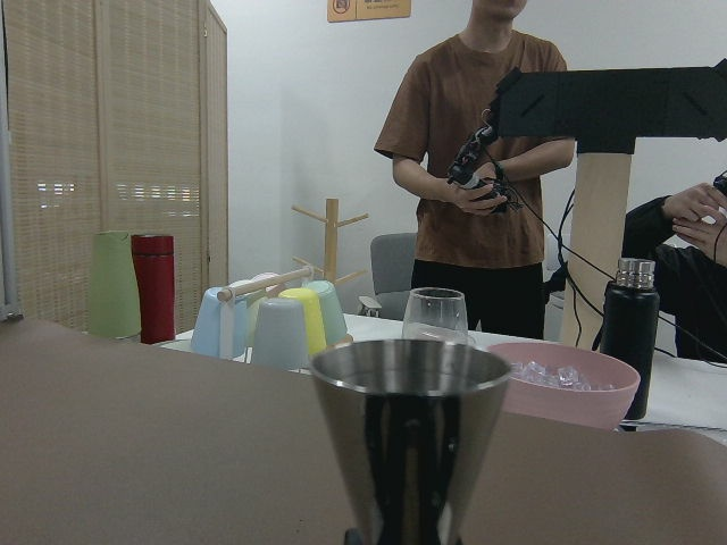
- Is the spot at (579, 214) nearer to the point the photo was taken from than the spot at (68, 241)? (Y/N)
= Y.
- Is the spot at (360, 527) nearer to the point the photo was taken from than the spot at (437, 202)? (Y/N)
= Y.
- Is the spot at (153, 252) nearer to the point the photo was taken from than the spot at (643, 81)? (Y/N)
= Y.
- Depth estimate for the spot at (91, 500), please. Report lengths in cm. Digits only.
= 33.9
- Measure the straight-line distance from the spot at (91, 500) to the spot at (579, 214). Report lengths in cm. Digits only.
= 94.0
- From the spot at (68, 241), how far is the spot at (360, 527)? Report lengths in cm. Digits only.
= 147.4
